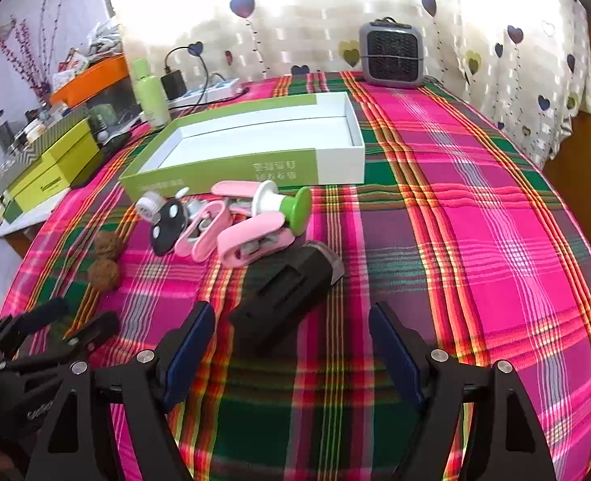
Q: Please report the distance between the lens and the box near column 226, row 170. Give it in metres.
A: The box near column 226, row 170 sits about 0.197 m away.
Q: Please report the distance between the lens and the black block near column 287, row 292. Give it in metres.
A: The black block near column 287, row 292 sits about 0.122 m away.
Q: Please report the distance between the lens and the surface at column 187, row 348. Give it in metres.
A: The surface at column 187, row 348 sits about 0.077 m away.
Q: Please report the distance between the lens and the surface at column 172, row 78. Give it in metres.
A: The surface at column 172, row 78 sits about 0.423 m away.
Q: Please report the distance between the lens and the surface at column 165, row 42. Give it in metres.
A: The surface at column 165, row 42 sits about 0.450 m away.
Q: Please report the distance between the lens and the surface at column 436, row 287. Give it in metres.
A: The surface at column 436, row 287 sits about 0.130 m away.
